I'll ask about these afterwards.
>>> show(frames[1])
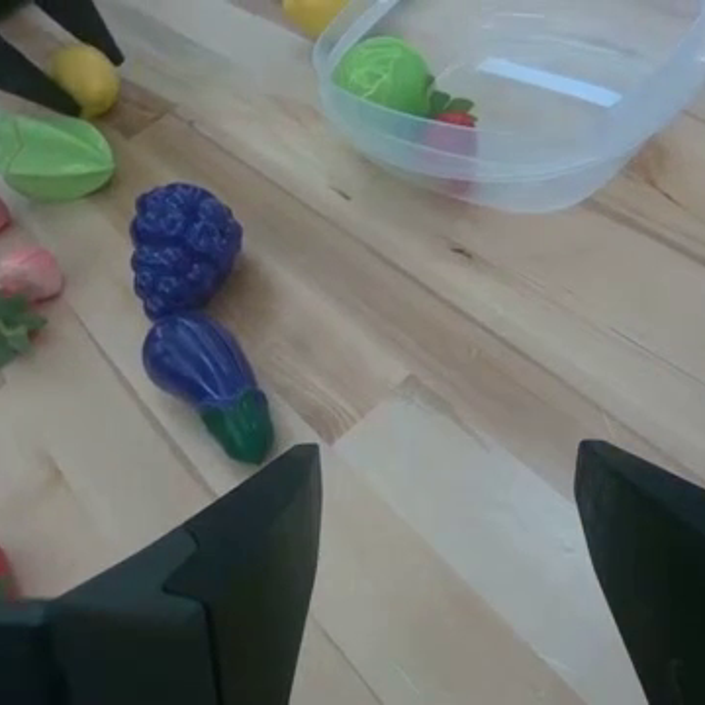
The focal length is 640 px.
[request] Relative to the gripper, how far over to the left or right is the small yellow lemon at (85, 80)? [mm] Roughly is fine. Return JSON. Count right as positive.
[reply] {"right_mm": -197}
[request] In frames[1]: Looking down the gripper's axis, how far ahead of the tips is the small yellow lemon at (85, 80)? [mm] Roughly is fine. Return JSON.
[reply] {"result_mm": 323}
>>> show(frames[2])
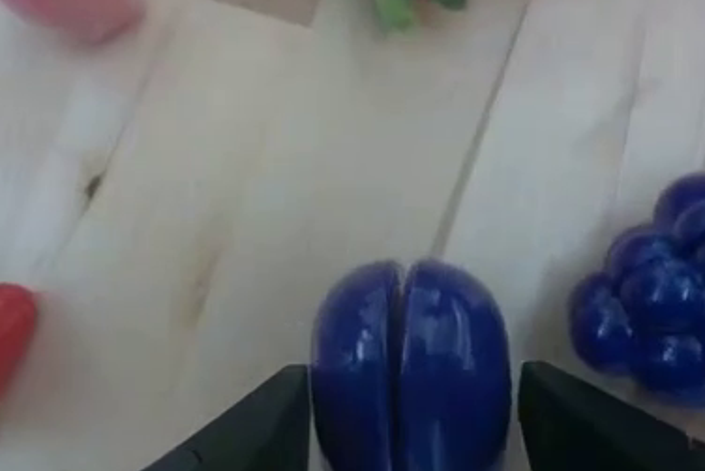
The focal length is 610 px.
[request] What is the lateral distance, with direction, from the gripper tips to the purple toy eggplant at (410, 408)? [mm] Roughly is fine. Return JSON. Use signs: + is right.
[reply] {"right_mm": -3}
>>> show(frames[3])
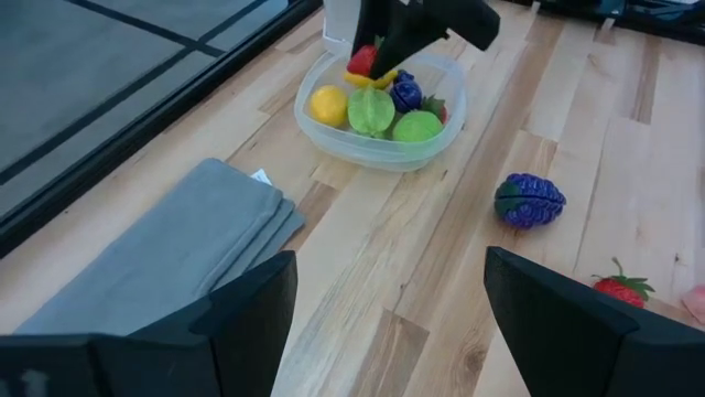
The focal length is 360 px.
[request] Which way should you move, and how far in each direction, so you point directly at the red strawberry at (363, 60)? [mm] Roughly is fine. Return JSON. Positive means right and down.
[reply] {"right_mm": -4, "down_mm": -68}
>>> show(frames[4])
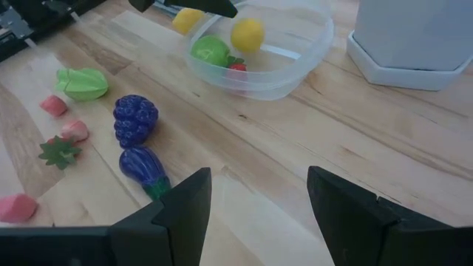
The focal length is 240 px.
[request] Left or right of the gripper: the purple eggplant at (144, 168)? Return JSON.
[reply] {"result": "left"}
